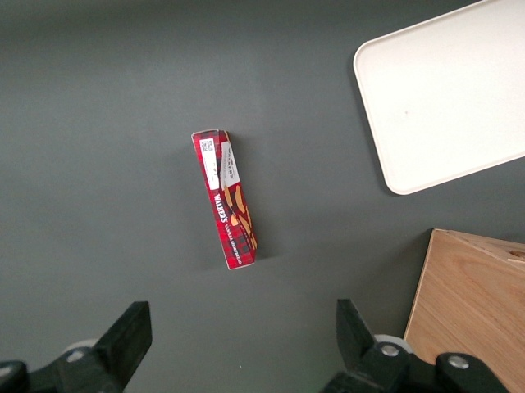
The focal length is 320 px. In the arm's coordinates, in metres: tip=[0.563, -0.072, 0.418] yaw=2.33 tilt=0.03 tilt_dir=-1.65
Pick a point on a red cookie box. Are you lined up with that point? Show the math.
Red cookie box: at (227, 198)
Spot straight below the gripper: (260, 196)
Gap right in the image ≈ -0.048 m
Gap up in the image ≈ 0.009 m
Image right, in the arm's axes = (cos(yaw), sin(yaw)) = (cos(2.33), sin(2.33)) = (-0.688, 0.725)
Image up, in the arm's axes = (-sin(yaw), cos(yaw)) = (-0.725, -0.688)
Move = gap right · image right + gap up · image up = -0.048 · (-0.688, 0.725) + 0.009 · (-0.725, -0.688) = (0.026, -0.041) m
Target = tip + move = (0.563, -0.072) + (0.026, -0.041) = (0.589, -0.113) m
Distance to move = √(0.026² + (-0.041)²) = 0.049 m
Lined up (within 0.02 m)? 0.049 ≥ 0.02, so no
